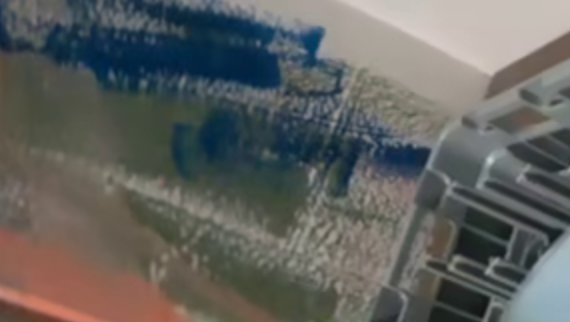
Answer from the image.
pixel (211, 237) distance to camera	70.3cm.
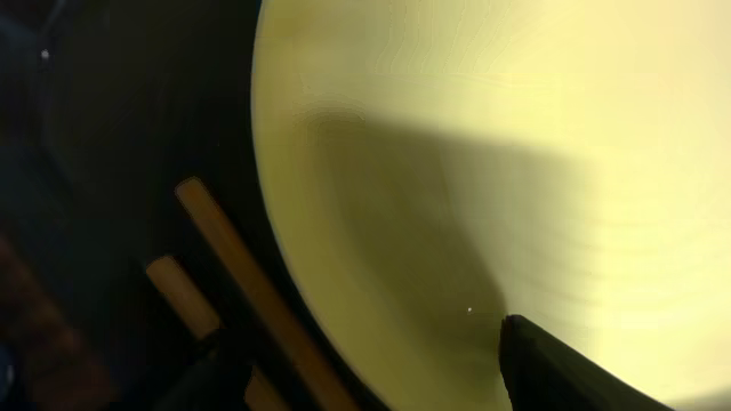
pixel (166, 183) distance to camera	10.5cm.
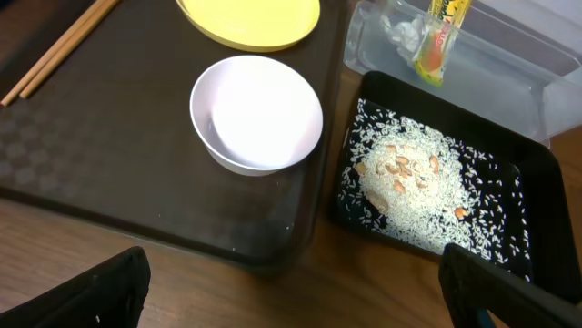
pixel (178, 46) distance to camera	32.6cm.
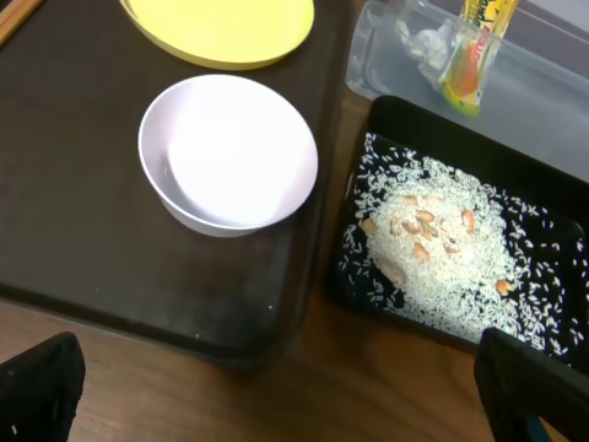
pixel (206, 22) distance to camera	36.0cm.
